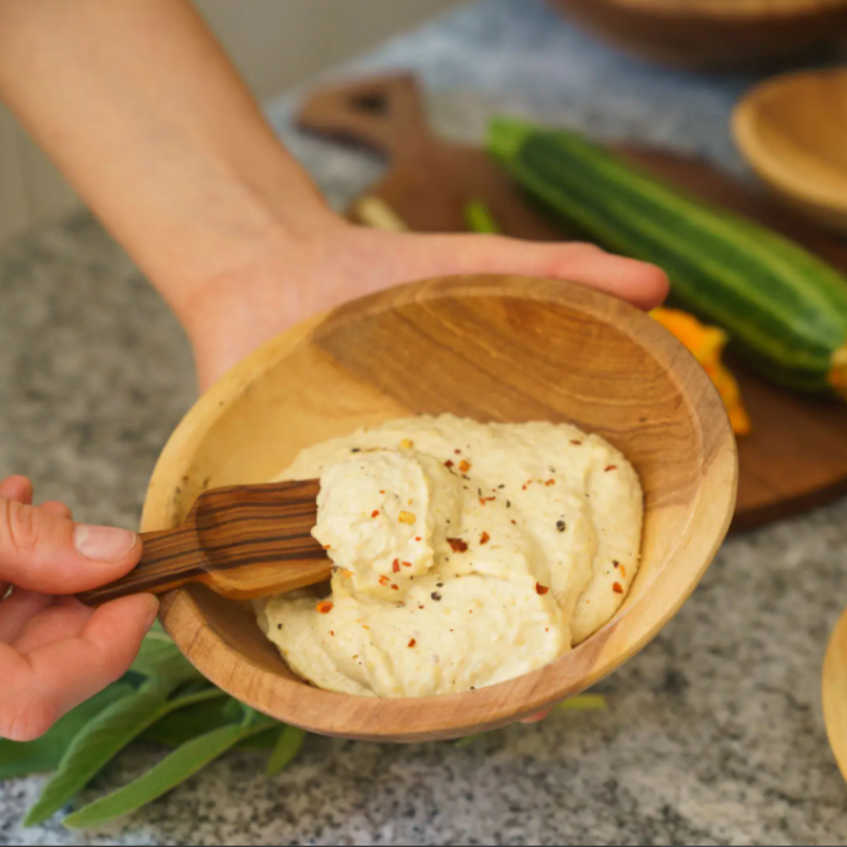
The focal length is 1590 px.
Input: How far off is the wooden bowl near (479, 383) from the wooden spoon near (233, 545)? Give it in inches.
Output: ~3.8 in.
Input: Find the depth of the wooden spoon near (233, 545). Give it in inches.
Output: ~17.0 in.
Input: How far back from the lens is the surface at (89, 476)? Give it in inches.
Output: ~23.0 in.
Input: Which one is deeper in the image, the surface at (700, 695) or the surface at (213, 663)?
Output: The surface at (700, 695).
Input: Along the viewing direction, how far away is the wooden bowl near (479, 383)? Give it in inches.
Output: ~19.1 in.
Input: What's the depth to the surface at (795, 582)? Give it in inches.
Output: ~21.1 in.
